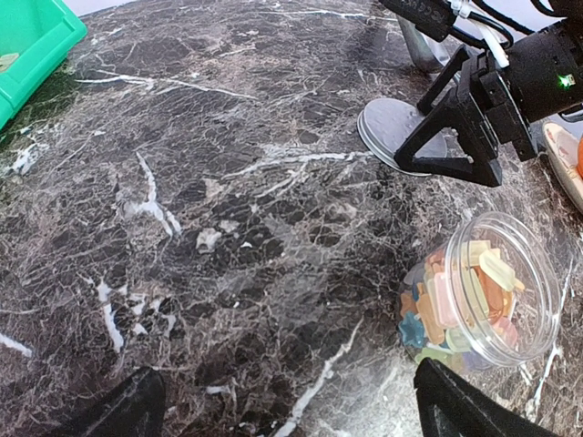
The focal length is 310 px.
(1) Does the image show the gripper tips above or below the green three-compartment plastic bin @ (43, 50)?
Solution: below
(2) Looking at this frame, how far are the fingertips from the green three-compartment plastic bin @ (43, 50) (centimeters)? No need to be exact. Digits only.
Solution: 30
